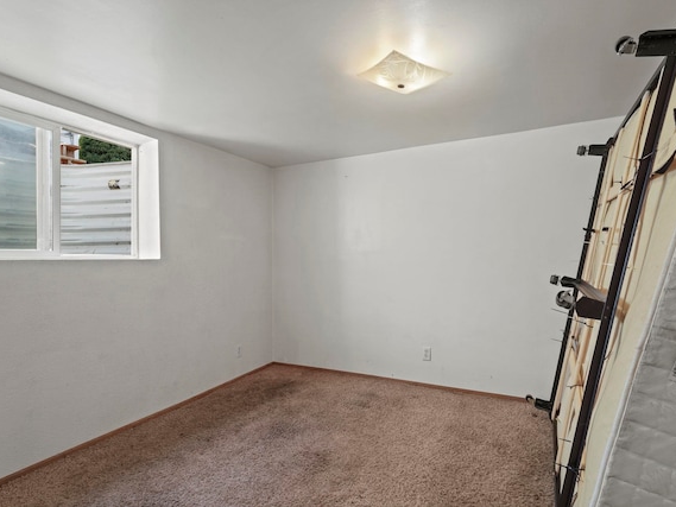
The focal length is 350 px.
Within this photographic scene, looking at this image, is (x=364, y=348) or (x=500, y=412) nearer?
(x=500, y=412)

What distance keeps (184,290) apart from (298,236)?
1358 millimetres

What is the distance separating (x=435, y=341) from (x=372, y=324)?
649 mm

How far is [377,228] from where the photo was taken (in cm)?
356

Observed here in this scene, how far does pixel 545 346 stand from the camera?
2.83 metres

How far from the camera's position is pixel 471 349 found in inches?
123

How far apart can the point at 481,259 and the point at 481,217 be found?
364 mm

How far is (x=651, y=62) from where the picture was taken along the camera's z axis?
1.74 metres

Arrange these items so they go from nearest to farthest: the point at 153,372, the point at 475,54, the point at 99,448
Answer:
the point at 475,54 < the point at 99,448 < the point at 153,372

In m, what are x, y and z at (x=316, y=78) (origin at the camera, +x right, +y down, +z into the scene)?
(-0.12, -0.99, 2.00)

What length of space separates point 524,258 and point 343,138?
1.83 metres

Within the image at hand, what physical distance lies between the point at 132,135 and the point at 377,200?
7.05 feet

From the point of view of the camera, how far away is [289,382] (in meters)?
3.53

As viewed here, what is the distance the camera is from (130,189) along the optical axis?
293 cm

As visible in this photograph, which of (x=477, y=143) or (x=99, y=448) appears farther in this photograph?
(x=477, y=143)

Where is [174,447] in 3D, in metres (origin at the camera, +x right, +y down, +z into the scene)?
(-1.09, 1.29, 2.39)

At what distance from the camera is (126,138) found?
279 cm

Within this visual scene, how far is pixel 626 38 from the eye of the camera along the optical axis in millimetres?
1262

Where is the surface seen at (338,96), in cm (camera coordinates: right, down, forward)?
(0, -99, 224)

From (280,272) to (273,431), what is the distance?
1896 mm

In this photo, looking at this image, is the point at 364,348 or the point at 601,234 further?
the point at 364,348

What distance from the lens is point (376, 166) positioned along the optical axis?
11.6 ft

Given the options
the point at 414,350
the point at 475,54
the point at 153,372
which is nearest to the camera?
the point at 475,54
